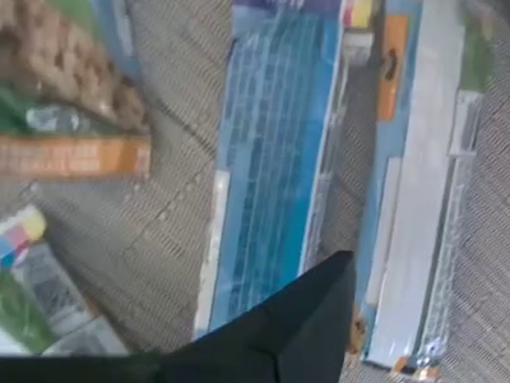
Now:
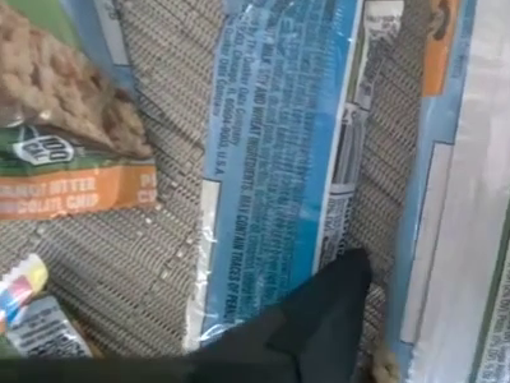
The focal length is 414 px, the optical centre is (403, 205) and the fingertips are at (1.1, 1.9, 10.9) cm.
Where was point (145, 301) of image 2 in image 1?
[126, 256]
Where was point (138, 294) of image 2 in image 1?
[120, 248]
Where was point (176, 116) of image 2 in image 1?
[171, 103]
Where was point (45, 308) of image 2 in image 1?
[42, 252]
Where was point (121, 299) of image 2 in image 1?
[105, 251]
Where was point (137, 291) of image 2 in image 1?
[119, 246]
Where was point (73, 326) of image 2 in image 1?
[63, 270]
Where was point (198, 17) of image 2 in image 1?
[198, 24]
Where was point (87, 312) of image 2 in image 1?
[70, 261]
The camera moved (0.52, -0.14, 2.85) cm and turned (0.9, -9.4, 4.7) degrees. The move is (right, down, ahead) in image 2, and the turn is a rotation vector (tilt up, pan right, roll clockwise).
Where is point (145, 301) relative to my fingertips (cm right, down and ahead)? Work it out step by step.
In image 1: (126, 256)
Lens distortion: small
Corrected for the turn = (126, 256) rotated by (-0.9, 9.4, -4.7) degrees = (220, 276)
Disparity in x = 220 - 145 = 75 px
Pixels from centre = 220 - 403 = -183 px
Depth = (focal length × move right - pixels from centre × move ahead) / disparity = (414 × 0.52 - (-183) × 2.85) / 75 = (215.28 - (-521.55)) / 75 = 736.83 / 75 = 9.8 cm
Right of the camera = (x - centre x) × depth / focal length = (145 - 403) × 9.8 / 414 = -6.1 cm
Down from the camera = (y - centre y) × depth / focal length = (301 - 205) × 9.8 / 414 = 2.3 cm
Offset = (right, down, depth) - fingertips = (-6.1, 2.3, 9.8) - (1.1, 1.9, 10.9) = (-7.2, 0.4, -1.1) cm
Would the fingertips close on that exact spot? no
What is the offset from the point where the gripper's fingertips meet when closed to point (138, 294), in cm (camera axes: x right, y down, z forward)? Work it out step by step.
In image 1: (120, 248)
Lens distortion: small
Corrected for the turn = (120, 248) rotated by (-0.9, 9.4, -4.7) degrees = (214, 269)
Disparity in x = 214 - 138 = 76 px
Pixels from centre = 214 - 403 = -189 px
Depth = (focal length × move right - pixels from centre × move ahead) / disparity = (414 × 0.52 - (-189) × 2.85) / 76 = (215.28 - (-538.65)) / 76 = 753.93 / 76 = 9.9 cm
Right of the camera = (x - centre x) × depth / focal length = (138 - 403) × 9.9 / 414 = -6.3 cm
Down from the camera = (y - centre y) × depth / focal length = (294 - 205) × 9.9 / 414 = 2.1 cm
Offset = (right, down, depth) - fingertips = (-6.3, 2.1, 9.9) - (1.1, 1.9, 10.9) = (-7.4, 0.2, -1.0) cm
Would the fingertips close on that exact spot? no
